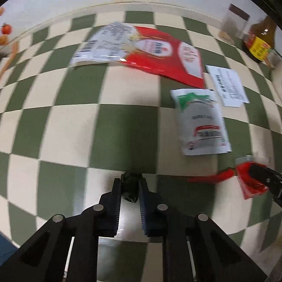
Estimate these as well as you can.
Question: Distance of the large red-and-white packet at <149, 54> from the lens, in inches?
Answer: Looks like 7.9 inches.

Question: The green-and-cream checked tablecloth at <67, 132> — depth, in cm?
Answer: It's roughly 15.3 centimetres from the lens.

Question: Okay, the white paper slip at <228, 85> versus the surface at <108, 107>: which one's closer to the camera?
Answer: Looks like the surface at <108, 107>.

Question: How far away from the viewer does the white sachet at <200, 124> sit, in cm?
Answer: 16.5 centimetres from the camera.

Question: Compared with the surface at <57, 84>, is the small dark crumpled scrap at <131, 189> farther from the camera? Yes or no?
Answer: no

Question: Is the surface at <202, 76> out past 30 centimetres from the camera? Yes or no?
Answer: no

